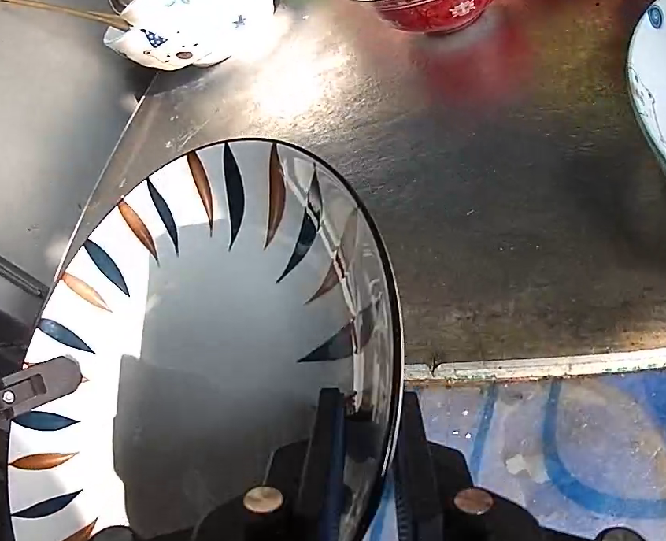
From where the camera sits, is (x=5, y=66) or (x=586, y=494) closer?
(x=586, y=494)

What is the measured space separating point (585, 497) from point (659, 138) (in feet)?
0.398

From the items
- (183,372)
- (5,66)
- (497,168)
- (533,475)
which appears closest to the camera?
(533,475)

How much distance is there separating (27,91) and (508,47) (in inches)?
18.21

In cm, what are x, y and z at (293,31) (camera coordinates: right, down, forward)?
(-3.7, -20.8, 38.4)

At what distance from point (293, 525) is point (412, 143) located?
0.203m

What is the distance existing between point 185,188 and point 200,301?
49 mm

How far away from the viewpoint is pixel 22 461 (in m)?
0.177

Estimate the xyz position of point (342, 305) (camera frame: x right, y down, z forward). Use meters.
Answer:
(0.003, 0.010, 0.140)

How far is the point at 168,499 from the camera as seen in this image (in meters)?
0.158

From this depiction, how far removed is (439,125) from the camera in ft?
0.775

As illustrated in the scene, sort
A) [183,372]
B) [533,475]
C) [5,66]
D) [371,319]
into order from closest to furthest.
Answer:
[371,319] → [533,475] → [183,372] → [5,66]

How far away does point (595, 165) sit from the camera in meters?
0.180

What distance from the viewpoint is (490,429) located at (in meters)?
0.156

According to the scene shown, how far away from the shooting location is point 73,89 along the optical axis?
1.526 ft

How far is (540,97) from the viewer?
0.698 ft

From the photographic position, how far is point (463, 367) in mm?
169

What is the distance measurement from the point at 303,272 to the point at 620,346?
0.364 feet

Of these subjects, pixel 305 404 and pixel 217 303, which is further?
pixel 217 303

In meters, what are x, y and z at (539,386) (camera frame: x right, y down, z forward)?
(0.072, 0.040, 0.155)

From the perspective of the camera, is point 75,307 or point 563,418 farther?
point 75,307

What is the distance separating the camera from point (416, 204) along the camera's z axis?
218 mm

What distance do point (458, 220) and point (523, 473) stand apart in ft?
0.355
